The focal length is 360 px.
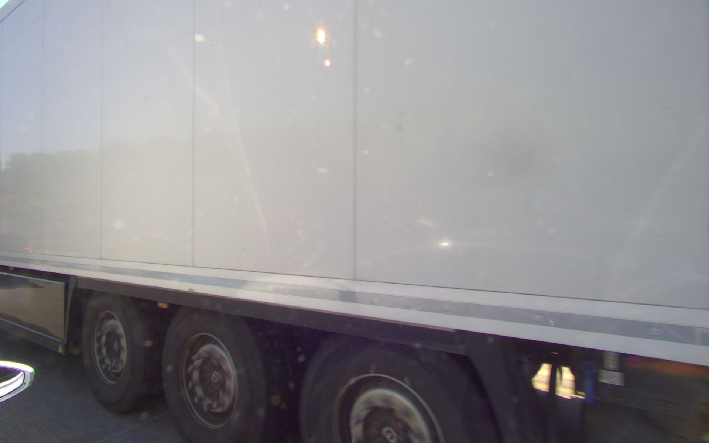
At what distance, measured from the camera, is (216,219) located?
2.17 metres

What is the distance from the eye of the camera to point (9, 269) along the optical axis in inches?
189

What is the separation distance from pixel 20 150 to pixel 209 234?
3.24m

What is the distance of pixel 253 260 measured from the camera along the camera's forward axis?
1995mm

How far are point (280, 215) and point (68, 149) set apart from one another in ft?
8.57

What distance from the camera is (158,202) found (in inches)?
97.7

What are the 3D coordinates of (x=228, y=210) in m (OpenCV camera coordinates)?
(-0.74, -0.10, 2.13)

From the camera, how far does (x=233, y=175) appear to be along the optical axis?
2.11 meters

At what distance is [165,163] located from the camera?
243 cm

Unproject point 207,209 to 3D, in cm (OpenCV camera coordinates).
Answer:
(-90, -11, 222)

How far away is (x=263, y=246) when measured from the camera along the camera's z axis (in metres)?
1.96

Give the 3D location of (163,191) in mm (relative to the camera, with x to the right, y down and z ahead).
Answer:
(-1293, -239, 2447)

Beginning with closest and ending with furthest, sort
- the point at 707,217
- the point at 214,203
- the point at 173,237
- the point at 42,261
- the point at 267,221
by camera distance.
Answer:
the point at 707,217 < the point at 267,221 < the point at 214,203 < the point at 173,237 < the point at 42,261

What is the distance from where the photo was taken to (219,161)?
2.17 m

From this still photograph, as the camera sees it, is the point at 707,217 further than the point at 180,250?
No

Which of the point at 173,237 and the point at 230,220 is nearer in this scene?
the point at 230,220

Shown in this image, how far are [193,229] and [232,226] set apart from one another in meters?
0.36

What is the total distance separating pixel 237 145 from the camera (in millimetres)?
2073

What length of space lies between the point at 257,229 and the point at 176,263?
753 millimetres

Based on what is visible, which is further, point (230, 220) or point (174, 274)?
point (174, 274)

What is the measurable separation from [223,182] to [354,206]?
3.31 feet

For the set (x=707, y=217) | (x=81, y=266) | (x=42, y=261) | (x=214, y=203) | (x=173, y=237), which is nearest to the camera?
(x=707, y=217)

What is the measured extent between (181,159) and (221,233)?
608 mm
